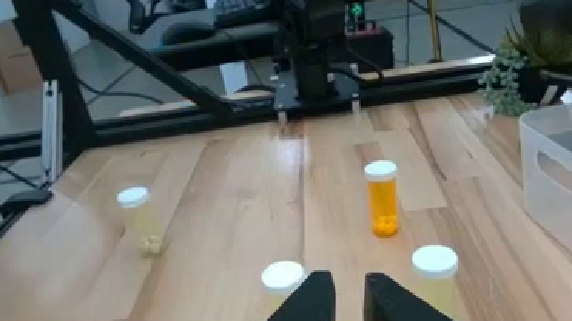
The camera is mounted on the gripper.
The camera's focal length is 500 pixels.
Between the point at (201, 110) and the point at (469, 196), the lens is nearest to the point at (469, 196).
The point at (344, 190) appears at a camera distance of 51 cm.
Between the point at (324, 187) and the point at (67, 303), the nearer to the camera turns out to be the point at (67, 303).
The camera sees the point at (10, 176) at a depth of 74 cm.
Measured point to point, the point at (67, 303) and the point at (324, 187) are 26 cm apart.
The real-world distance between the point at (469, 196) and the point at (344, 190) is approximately 12 cm.
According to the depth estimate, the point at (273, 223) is 48 cm from the camera.
